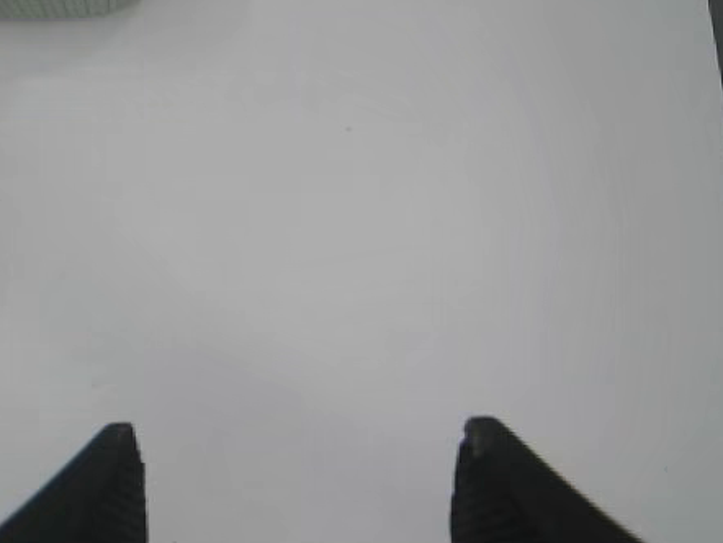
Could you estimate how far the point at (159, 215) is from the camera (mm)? About 406 millimetres
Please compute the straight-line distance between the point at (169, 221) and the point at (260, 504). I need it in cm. About 14.9 centimetres
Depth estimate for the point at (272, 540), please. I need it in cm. About 38.9 centimetres
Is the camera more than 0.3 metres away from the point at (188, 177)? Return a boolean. True
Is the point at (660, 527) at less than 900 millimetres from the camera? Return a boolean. True
